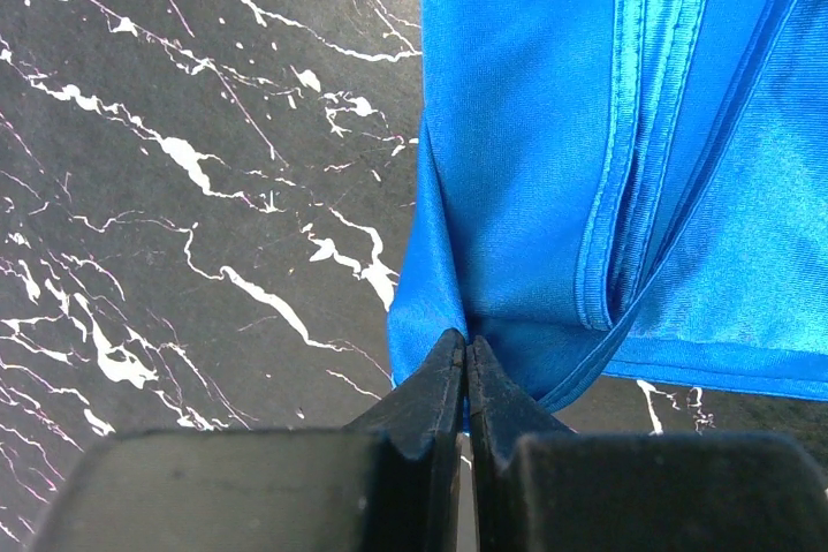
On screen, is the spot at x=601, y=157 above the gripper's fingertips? yes
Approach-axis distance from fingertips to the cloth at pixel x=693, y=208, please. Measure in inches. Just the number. 0.9
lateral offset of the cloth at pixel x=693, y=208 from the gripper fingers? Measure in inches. 2.6 to the right
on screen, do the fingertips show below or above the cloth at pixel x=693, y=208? below
